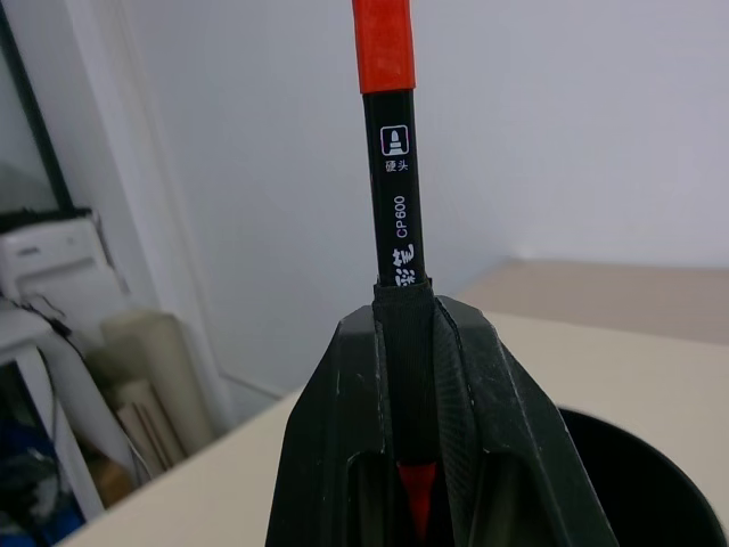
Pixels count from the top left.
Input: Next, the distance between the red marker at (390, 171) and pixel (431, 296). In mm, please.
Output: about 27 mm
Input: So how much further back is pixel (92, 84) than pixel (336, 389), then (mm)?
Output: about 982 mm
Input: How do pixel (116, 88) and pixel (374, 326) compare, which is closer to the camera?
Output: pixel (374, 326)
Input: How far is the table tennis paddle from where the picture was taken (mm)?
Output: not visible
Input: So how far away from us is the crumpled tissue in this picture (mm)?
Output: not in the image
